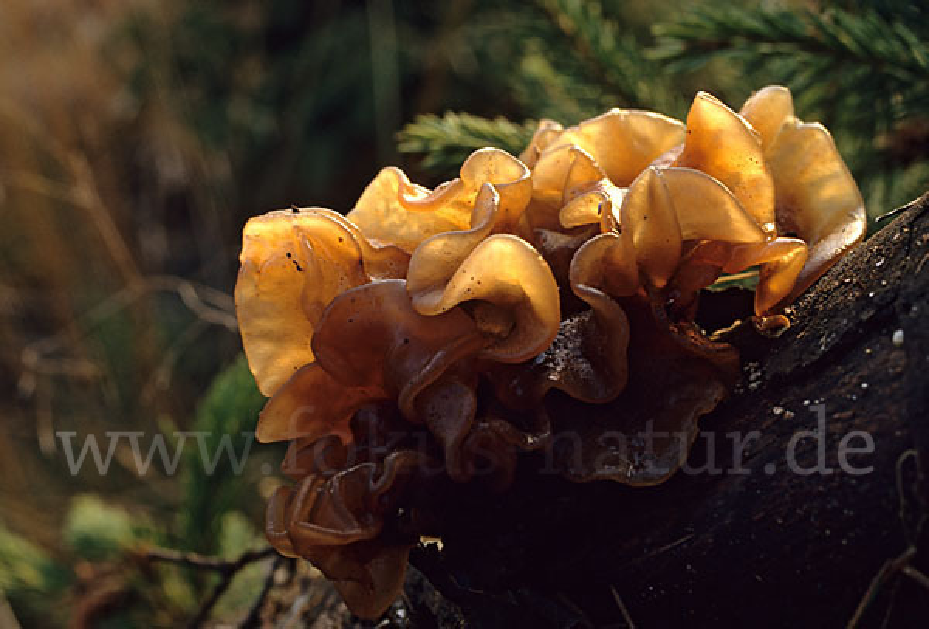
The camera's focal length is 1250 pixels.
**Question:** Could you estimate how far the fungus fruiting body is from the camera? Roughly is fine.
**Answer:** 6 inches

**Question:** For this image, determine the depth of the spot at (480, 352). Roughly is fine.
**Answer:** 6 inches

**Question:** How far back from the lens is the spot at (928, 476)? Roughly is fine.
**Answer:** 5 inches

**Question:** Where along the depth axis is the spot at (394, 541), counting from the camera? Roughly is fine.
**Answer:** 6 inches

